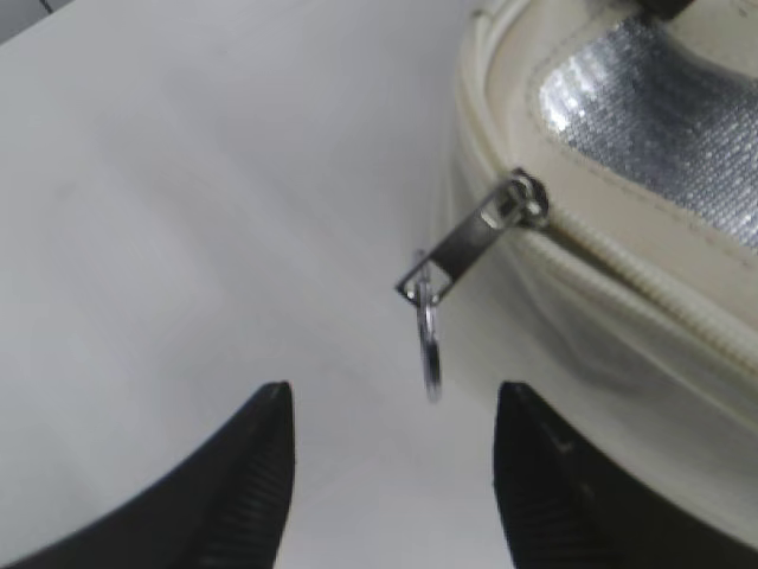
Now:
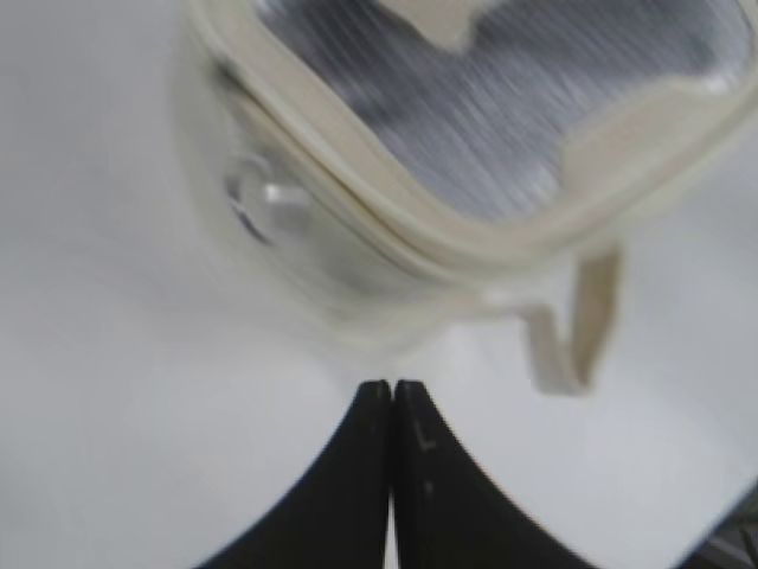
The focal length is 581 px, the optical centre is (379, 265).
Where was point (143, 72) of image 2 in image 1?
[354, 228]
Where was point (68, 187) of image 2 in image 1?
[307, 386]
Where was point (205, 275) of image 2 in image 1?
[484, 473]
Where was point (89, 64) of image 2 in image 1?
[297, 232]
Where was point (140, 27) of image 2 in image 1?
[339, 176]
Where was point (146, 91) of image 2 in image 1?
[362, 250]
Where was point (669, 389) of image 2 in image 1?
out of view
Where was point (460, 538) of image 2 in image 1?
on the gripper
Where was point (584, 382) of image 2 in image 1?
out of view
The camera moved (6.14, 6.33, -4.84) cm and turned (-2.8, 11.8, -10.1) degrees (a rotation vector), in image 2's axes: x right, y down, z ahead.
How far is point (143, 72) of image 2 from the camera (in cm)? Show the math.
Same point in image 1: (354, 228)
Lens distortion: small
Without the rotation = (354, 228) rotated by (2.8, -11.8, 10.1) degrees = (241, 183)
Disparity in y = 183 - 72 = 111 px
Pixels from centre = 183 - 265 = -82 px
Depth = (focal length * move down - pixels from centre * move ahead) / disparity = (581 * 6.33 - (-82) * (-4.84)) / 111 = (3677.73 - 396.88) / 111 = 3280.85 / 111 = 29.6 cm
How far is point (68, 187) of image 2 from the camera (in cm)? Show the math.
Same point in image 1: (307, 386)
Lens distortion: small
Without the rotation = (307, 386) rotated by (2.8, -11.8, 10.1) degrees = (163, 336)
Disparity in y = 336 - 187 = 149 px
Pixels from centre = 336 - 265 = 71 px
Depth = (focal length * move down - pixels from centre * move ahead) / disparity = (581 * 6.33 - 71 * (-4.84)) / 149 = (3677.73 - (-343.64)) / 149 = 4021.37 / 149 = 27.0 cm
